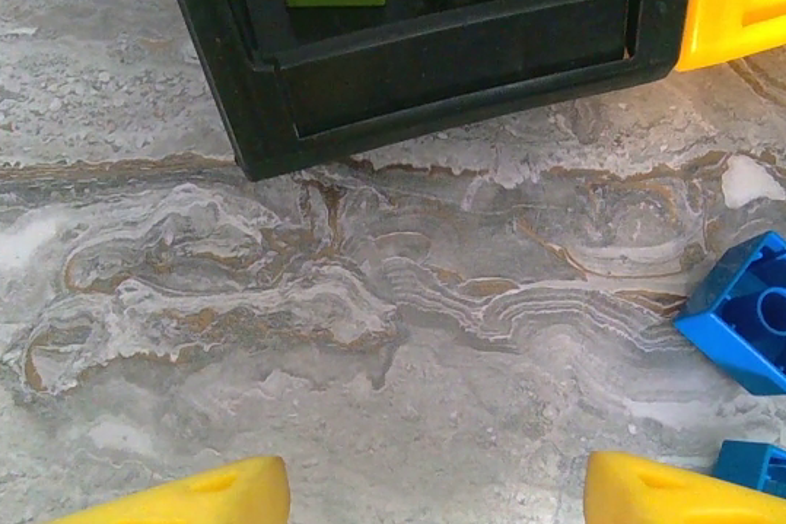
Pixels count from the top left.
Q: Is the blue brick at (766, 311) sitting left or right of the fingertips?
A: right
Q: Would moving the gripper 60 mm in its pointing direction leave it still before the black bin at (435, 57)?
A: yes
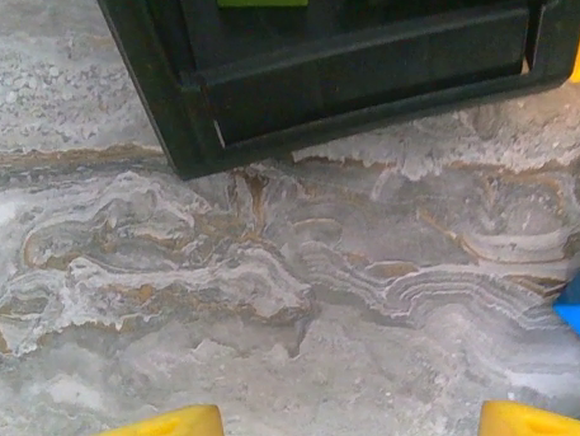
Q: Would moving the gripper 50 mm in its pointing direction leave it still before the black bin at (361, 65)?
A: yes
